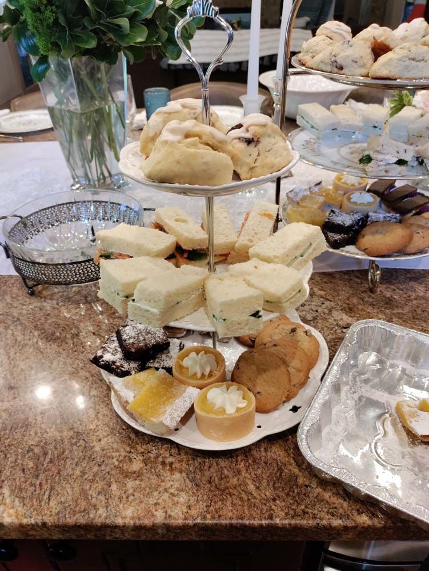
[request] Width across the scone located at [189, 156], please.
[reply] approximately 3.4 inches
[request] Tell me how wide the white bread sandwich located at [132, 242] is.
[reply] approximately 1.5 inches
[request] The glass vase located at [88, 117] less wide than 2 inches?
[reply] no
